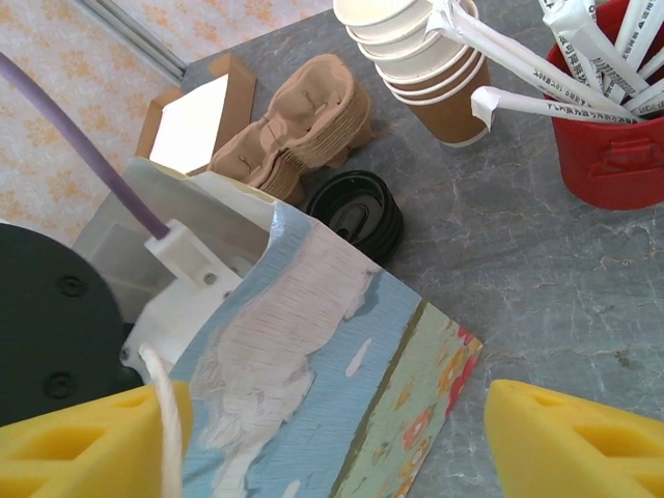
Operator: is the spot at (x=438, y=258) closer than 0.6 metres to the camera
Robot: yes
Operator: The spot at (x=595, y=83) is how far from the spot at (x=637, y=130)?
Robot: 0.064 metres
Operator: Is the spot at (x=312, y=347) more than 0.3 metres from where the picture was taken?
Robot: no
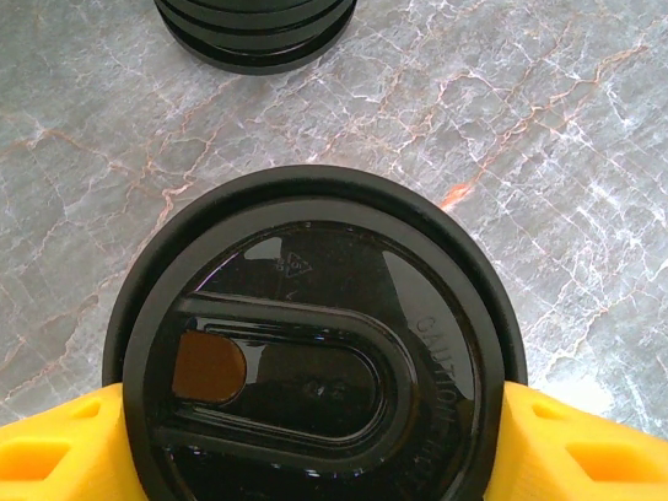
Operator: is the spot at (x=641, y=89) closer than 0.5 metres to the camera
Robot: yes
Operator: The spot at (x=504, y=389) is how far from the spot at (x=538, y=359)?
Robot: 0.141 metres
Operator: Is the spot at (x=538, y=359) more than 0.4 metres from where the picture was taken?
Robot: no
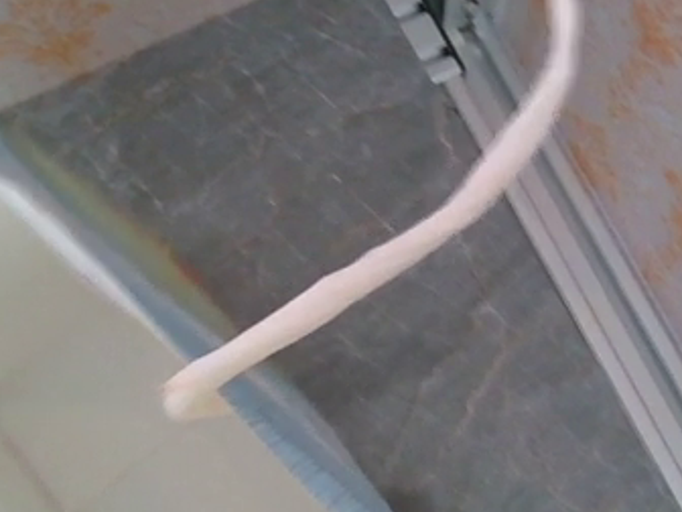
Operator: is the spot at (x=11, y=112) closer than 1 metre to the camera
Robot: yes
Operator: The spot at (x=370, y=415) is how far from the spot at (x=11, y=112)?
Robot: 0.235 metres
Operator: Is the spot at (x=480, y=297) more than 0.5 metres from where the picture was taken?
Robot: no
